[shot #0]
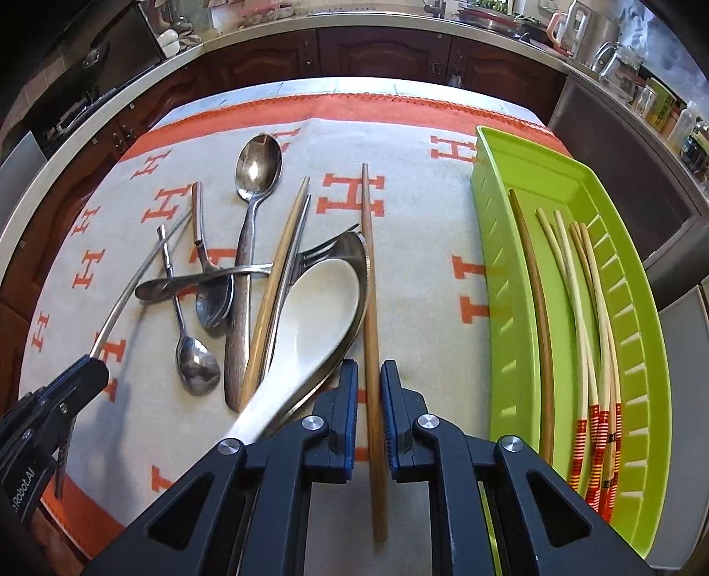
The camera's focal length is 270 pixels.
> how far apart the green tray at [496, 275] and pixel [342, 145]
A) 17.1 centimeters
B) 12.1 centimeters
A
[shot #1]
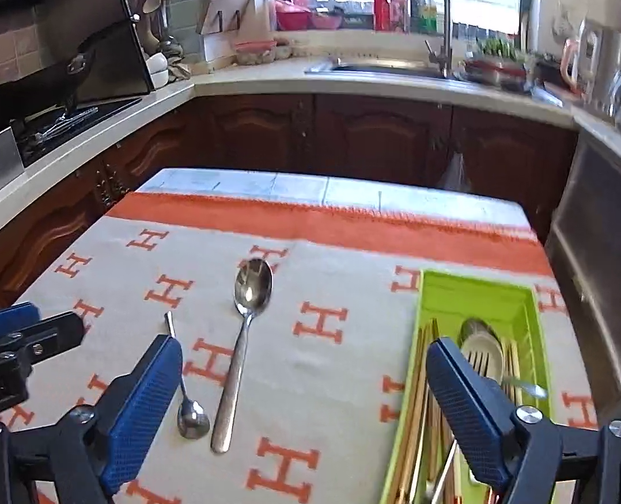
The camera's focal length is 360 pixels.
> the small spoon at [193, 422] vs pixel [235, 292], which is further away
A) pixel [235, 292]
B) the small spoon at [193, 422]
A
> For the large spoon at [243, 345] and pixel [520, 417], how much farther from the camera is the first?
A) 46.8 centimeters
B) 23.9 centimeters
B
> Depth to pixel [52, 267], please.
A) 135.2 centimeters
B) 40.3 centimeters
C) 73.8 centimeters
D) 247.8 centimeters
B
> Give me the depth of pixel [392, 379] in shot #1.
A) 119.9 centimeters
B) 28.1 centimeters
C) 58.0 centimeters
B
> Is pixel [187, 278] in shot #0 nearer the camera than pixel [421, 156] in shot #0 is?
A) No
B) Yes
B
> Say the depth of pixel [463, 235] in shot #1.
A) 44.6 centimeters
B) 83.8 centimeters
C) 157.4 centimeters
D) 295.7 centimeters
A
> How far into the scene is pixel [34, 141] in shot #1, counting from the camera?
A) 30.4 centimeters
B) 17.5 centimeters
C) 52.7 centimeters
C
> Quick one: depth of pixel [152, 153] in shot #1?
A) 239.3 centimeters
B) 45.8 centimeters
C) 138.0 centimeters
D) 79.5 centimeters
D
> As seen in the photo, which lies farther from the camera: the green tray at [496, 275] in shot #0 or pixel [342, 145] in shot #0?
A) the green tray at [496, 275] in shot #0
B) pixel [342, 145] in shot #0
B
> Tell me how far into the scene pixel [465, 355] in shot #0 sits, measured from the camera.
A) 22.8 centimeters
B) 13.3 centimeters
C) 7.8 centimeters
B
